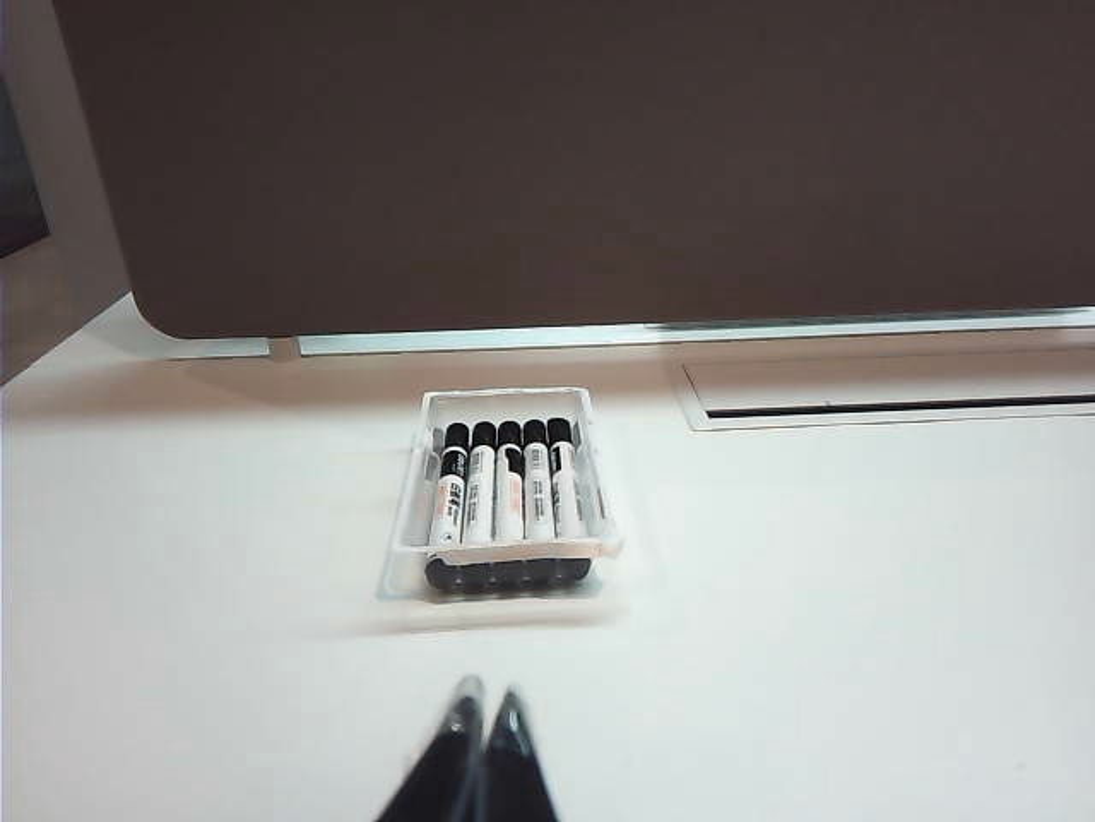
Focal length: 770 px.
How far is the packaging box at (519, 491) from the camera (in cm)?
39.3
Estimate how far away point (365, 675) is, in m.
0.319
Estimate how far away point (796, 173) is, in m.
0.566
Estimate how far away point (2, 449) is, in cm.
49.6
